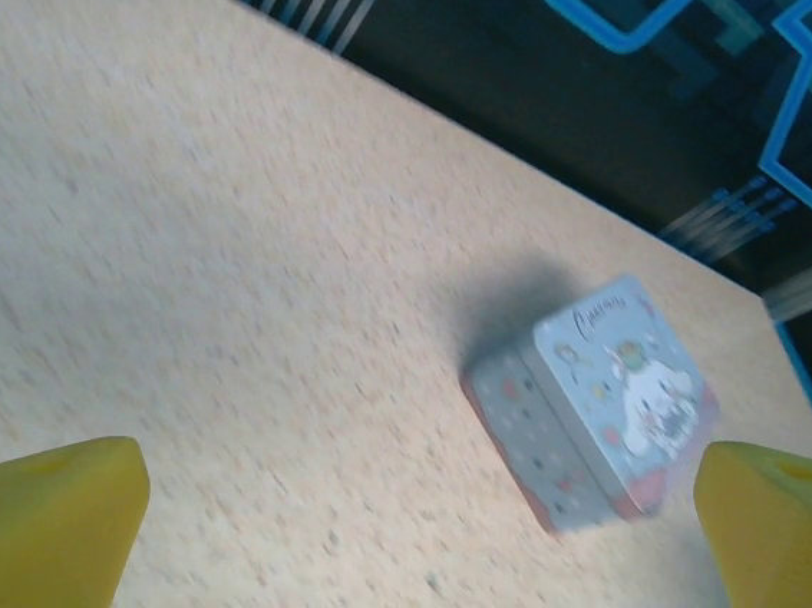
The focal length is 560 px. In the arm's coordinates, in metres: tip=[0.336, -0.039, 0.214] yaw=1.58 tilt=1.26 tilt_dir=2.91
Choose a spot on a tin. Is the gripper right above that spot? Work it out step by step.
Tin: at (596, 407)
Spot straight below the gripper: below the picture
Offset right in the picture: about 0.218 m
Offset up in the picture: about 0.121 m
Picture right, in the arm's axes = (cos(yaw), sin(yaw)) = (cos(1.58), sin(1.58)) = (-0.009, 1.000)
Picture up, in the arm's axes = (-sin(yaw), cos(yaw)) = (-1.000, -0.009)
Move = offset right * picture right + offset up * picture up = 0.218 * (-0.009, 1.000) + 0.121 * (-1.000, -0.009) = (-0.123, 0.217) m
Target = tip + move = (0.336, -0.039) + (-0.123, 0.217) = (0.213, 0.178) m
Distance to move = sqrt((-0.123)^2 + 0.217^2) = 0.249 m
Lined up (within 0.02 m)? 0.249 >= 0.02, so no
